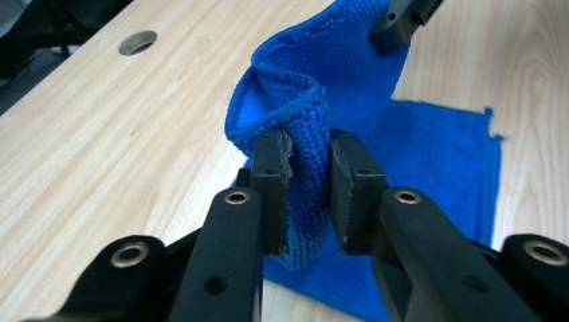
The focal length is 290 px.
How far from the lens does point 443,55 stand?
0.25m

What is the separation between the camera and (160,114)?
26.9cm

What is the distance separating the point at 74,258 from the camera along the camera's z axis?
0.659 feet

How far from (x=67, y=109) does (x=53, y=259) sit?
17.1 centimetres

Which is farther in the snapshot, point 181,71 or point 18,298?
point 181,71

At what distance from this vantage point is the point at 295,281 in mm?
161

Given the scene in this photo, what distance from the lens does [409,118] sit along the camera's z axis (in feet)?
0.70

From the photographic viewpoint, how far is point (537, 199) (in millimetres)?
167

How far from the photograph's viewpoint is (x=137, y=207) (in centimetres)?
21.5

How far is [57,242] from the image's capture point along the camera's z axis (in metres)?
0.21

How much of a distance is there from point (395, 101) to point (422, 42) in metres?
0.08

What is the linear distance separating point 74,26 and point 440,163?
3.761 feet

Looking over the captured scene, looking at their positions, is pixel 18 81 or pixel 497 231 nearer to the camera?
pixel 497 231

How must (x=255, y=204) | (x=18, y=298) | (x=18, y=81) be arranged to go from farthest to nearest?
(x=18, y=81)
(x=18, y=298)
(x=255, y=204)

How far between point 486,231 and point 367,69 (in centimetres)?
11.2

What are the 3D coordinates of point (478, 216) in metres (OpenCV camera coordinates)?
(0.110, 0.031, 0.164)

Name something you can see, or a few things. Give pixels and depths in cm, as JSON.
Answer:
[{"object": "blue cloth", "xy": [305, 121], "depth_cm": 9.4}]

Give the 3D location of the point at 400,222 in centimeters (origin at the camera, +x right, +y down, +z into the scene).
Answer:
(2.5, 1.3, 6.2)
